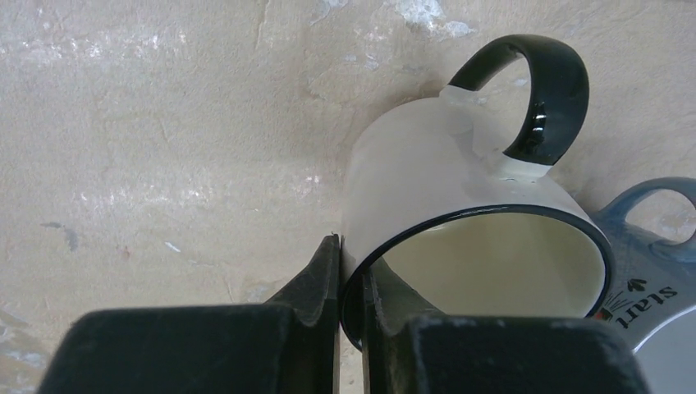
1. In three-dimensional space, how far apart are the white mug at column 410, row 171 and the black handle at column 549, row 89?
1.8 inches
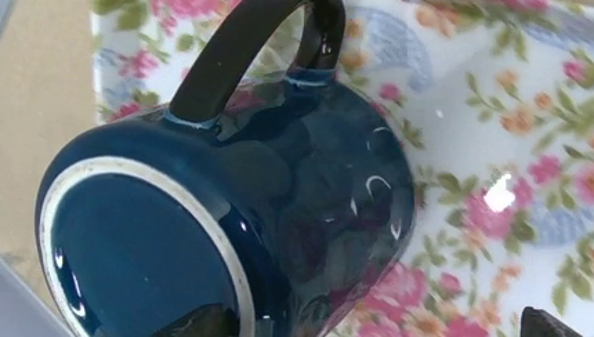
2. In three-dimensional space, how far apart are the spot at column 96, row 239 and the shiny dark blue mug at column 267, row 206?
1.8 inches
